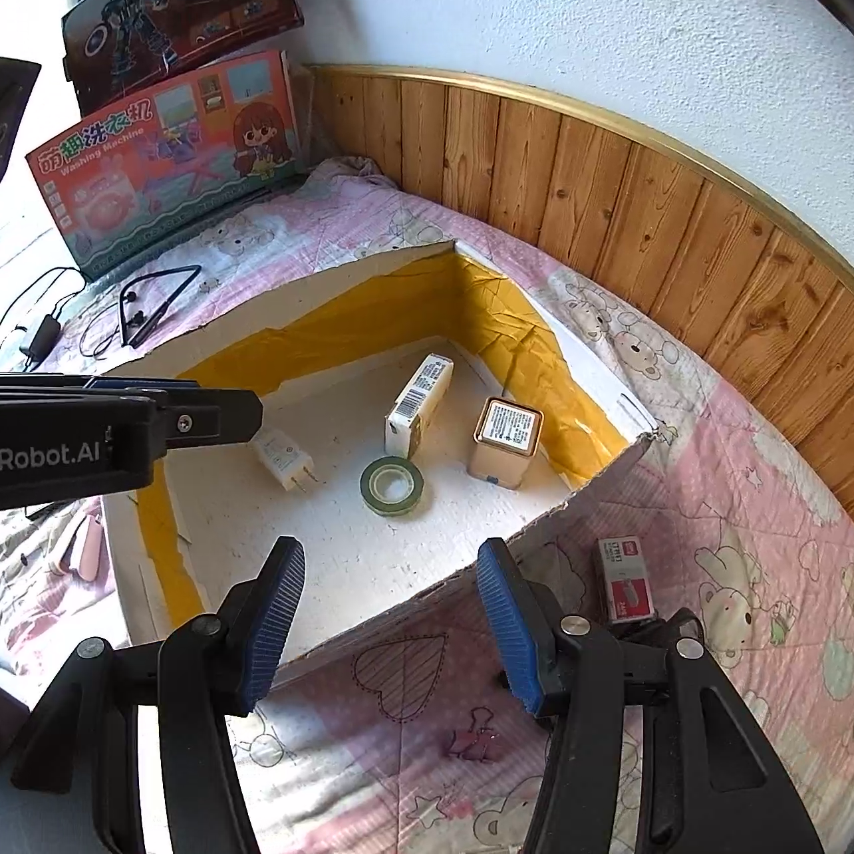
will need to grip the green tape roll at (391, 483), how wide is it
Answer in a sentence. Measured across, the green tape roll at (391, 483) comes to 48 mm.
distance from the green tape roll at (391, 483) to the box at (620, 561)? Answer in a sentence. The segment joining the green tape roll at (391, 483) and the box at (620, 561) has a length of 190 mm.
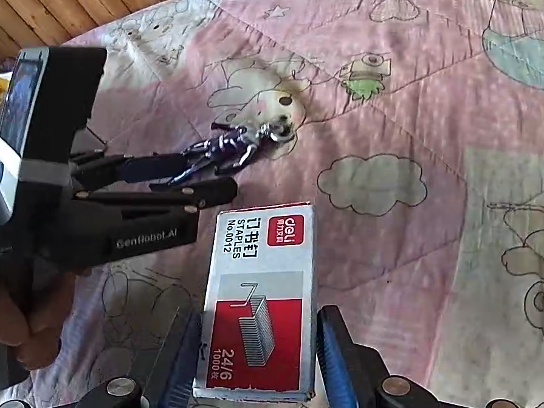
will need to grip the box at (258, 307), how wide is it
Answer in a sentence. Measured across, the box at (258, 307) comes to 36 mm.
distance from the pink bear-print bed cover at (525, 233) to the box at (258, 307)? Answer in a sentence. The segment joining the pink bear-print bed cover at (525, 233) and the box at (258, 307) has a length of 153 mm.
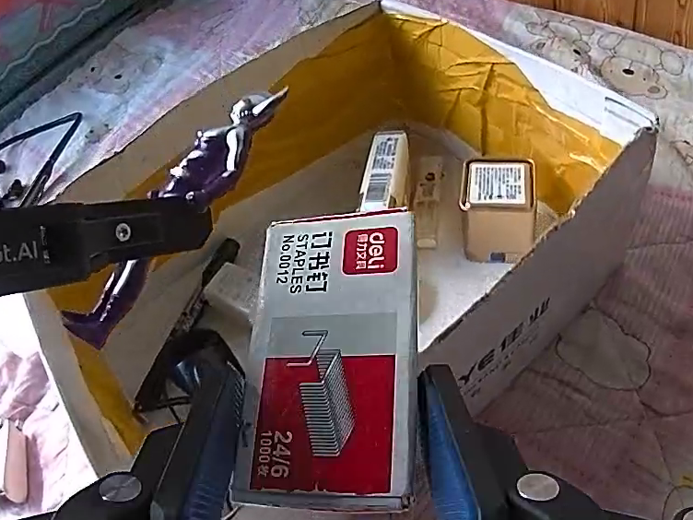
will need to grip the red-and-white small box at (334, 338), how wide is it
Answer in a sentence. Measured across, the red-and-white small box at (334, 338) comes to 37 mm.
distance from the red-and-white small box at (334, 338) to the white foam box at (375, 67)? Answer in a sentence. The segment joining the red-and-white small box at (334, 338) and the white foam box at (375, 67) has a length of 333 mm.
